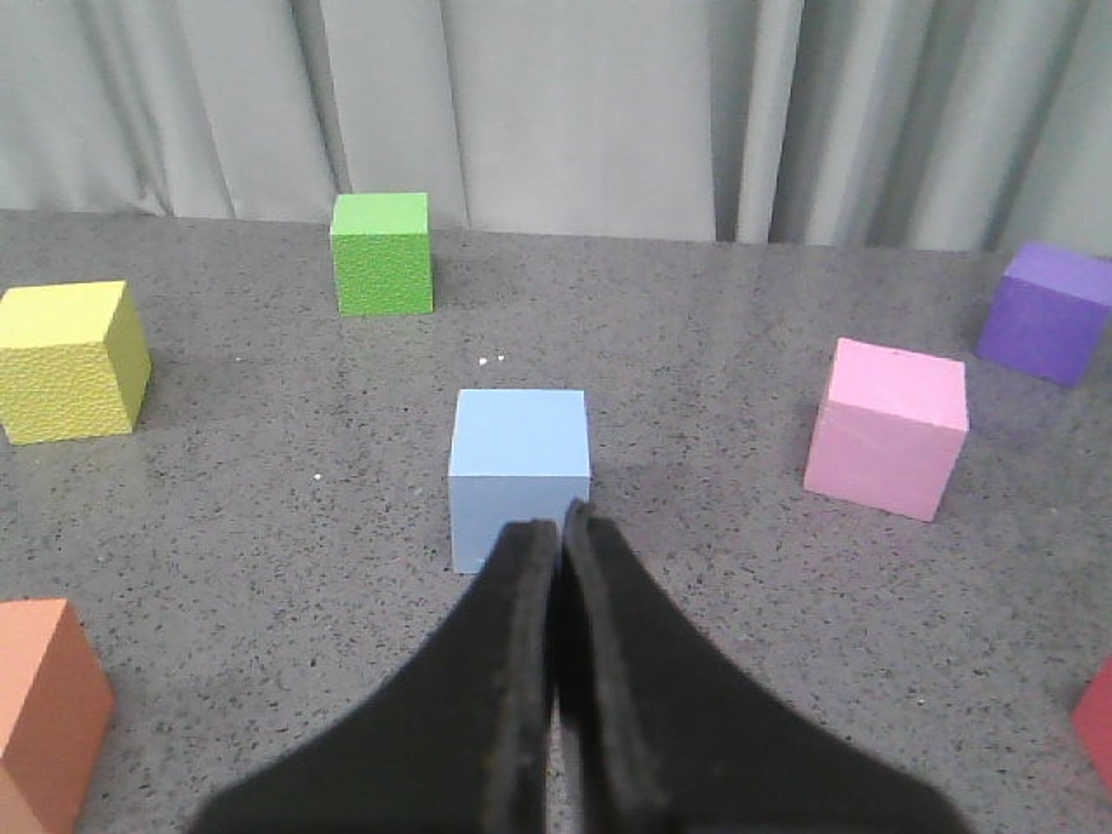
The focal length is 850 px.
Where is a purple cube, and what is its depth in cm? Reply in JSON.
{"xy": [1052, 304], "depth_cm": 50.9}
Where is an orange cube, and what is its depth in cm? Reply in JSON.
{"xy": [56, 694], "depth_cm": 28.7}
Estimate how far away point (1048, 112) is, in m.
0.650
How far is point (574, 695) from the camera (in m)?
0.096
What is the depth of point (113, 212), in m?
0.683
